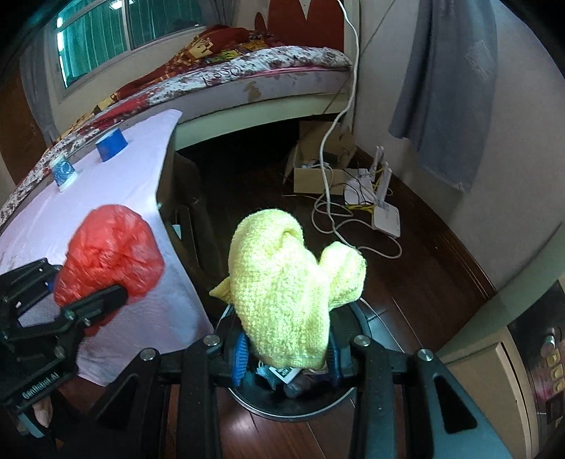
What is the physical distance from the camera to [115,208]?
10.9 cm

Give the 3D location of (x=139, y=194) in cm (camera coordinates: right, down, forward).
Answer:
(-17.8, -5.9, 21.7)

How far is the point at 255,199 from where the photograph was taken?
2.821 feet

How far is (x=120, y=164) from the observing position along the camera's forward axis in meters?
0.300

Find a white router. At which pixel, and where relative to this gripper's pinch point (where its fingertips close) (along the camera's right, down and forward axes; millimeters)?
(386,219), offset (360, -119, 574)

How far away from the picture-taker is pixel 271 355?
7.7cm

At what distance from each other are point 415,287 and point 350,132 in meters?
0.704

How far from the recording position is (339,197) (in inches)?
32.41

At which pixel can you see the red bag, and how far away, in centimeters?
(109,254), 9.6 centimeters

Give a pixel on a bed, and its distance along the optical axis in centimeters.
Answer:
(247, 71), 56.9 centimeters

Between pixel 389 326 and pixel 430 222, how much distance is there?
43.5cm

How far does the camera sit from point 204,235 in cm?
64.6

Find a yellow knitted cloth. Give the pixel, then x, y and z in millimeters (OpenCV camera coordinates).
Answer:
(286, 282), at (0, 15, 79)

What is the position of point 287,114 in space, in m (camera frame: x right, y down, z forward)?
(0.009, -0.510, 0.755)

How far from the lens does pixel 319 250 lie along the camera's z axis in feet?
2.267

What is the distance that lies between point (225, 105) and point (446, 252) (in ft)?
3.119

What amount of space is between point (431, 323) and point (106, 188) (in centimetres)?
83.1

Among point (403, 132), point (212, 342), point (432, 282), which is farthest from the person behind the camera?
point (432, 282)

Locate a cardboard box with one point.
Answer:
(317, 165)

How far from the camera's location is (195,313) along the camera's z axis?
0.351m

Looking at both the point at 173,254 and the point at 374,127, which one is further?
the point at 374,127

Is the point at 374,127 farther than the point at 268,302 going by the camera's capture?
Yes
